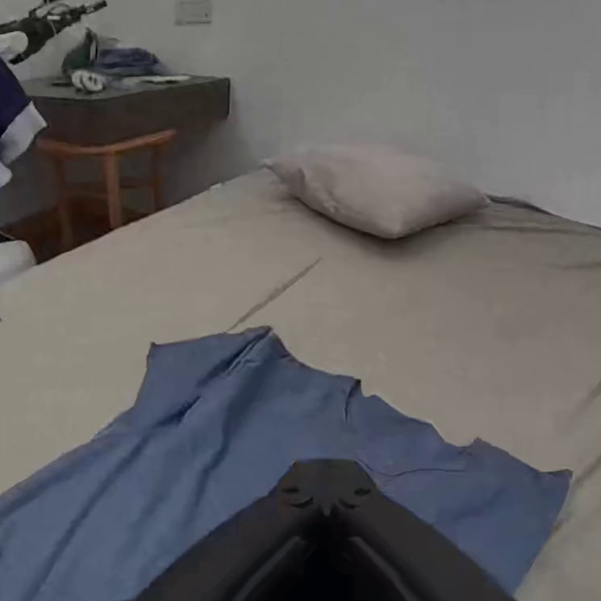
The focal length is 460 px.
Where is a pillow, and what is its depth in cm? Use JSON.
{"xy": [374, 189], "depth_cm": 95.5}
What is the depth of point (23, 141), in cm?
87.7
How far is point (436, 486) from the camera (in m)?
0.427
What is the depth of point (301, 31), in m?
1.370
